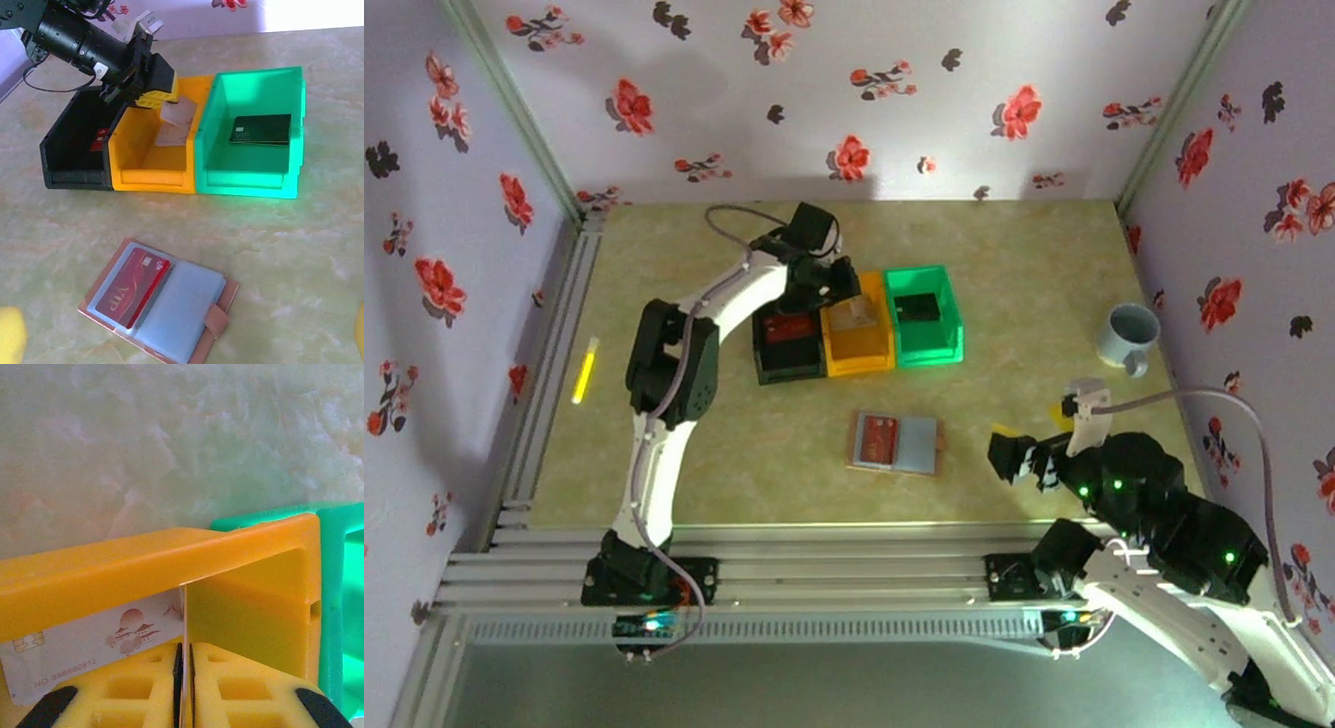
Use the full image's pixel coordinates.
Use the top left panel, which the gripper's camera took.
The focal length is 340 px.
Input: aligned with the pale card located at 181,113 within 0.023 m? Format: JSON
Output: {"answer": false}
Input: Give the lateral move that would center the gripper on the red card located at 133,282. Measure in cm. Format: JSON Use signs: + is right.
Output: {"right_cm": -5.9}
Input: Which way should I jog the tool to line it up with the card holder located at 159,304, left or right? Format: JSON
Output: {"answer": "left"}
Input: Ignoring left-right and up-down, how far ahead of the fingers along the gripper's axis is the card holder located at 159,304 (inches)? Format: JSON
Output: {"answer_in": 8.1}
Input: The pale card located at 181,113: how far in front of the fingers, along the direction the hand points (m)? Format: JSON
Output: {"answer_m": 0.423}
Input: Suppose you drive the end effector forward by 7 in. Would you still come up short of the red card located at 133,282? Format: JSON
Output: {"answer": true}
